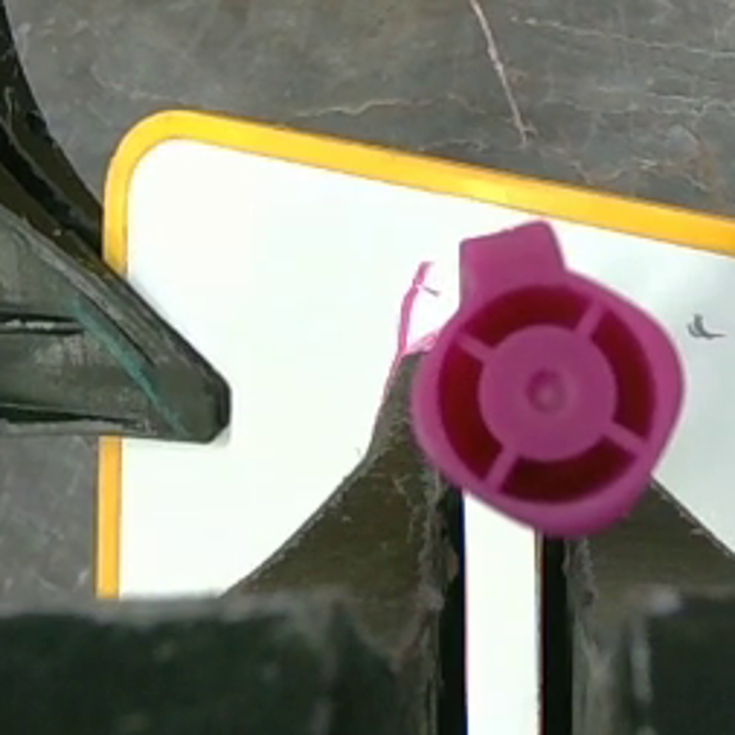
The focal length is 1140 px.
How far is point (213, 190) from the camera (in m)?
0.229
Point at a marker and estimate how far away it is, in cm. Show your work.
Location: (544, 399)
Edge pixels: (440, 332), (670, 436)
Size in the image = √((670 − 440)² + (436 − 332)²) = 252 px
Actual size ≈ 1.7 cm
Distance from the camera = focal length × actual size ÷ size in the image = 1140 × 1.7 ÷ 252 = 7.7 cm
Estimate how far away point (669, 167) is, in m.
0.364
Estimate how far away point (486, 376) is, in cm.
7.6
